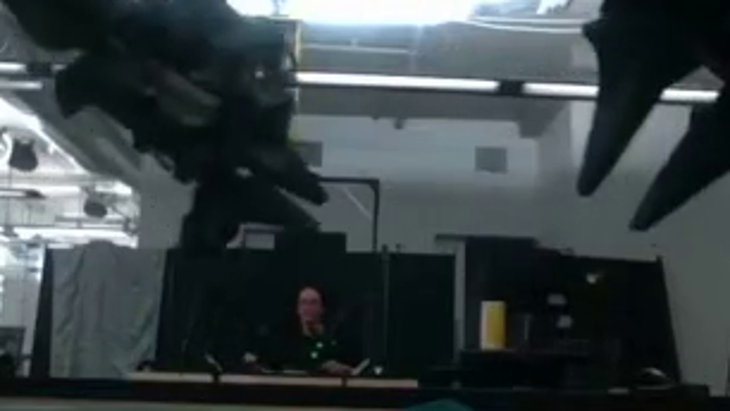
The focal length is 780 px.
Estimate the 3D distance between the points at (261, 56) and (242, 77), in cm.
3.0
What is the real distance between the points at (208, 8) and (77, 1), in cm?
10.4
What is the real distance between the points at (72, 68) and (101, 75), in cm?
2.4
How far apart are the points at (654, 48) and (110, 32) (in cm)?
43.6
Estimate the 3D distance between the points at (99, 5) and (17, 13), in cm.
6.5
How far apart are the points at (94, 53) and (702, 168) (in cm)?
42.1
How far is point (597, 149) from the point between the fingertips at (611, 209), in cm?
2.9
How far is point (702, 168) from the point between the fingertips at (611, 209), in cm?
4.1
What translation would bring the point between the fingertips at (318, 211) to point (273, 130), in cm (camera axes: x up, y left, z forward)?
5.6, 3.1, 0.2
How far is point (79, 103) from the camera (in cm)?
57.7
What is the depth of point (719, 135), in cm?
34.4
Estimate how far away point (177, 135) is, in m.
0.535
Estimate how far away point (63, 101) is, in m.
0.563
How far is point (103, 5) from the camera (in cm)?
53.6
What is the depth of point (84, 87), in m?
0.566
